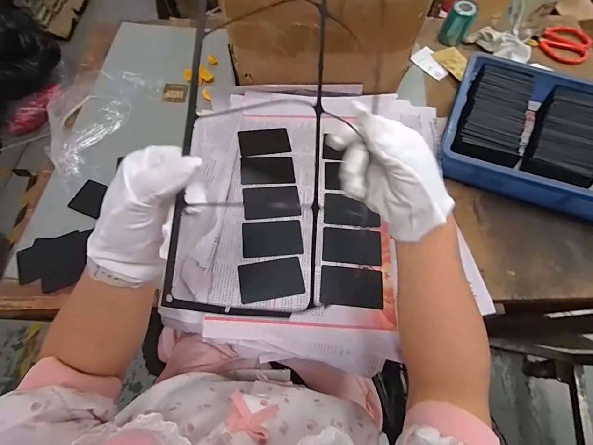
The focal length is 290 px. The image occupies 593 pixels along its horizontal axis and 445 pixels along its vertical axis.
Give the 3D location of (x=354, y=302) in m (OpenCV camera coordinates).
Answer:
(0.078, 0.107, 0.388)

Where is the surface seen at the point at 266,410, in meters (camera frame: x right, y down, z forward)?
(-0.028, 0.175, 0.269)

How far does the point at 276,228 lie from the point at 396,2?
0.349 m

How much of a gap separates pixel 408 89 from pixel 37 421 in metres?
0.663

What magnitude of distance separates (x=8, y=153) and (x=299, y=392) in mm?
1570

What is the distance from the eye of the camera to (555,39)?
1.928 ft

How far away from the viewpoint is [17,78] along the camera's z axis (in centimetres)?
118.6

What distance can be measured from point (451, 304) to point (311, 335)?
0.166 m

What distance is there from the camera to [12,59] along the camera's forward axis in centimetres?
114.6

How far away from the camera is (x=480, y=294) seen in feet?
1.309

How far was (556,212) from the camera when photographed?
0.461 meters

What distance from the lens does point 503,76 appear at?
0.506 m

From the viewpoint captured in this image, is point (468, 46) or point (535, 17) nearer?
point (535, 17)

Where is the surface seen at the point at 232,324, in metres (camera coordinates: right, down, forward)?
(-0.079, 0.125, 0.357)

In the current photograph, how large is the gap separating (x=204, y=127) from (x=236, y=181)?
131 millimetres

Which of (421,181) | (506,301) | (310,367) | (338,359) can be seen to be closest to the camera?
(421,181)

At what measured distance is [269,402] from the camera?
0.276m

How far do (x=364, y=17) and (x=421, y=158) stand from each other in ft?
0.901

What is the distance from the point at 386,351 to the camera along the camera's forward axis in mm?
360

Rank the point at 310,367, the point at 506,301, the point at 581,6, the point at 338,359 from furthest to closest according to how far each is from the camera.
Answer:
1. the point at 581,6
2. the point at 310,367
3. the point at 506,301
4. the point at 338,359

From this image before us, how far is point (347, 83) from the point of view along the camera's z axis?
0.494 m

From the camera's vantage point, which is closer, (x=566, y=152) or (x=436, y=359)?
(x=436, y=359)
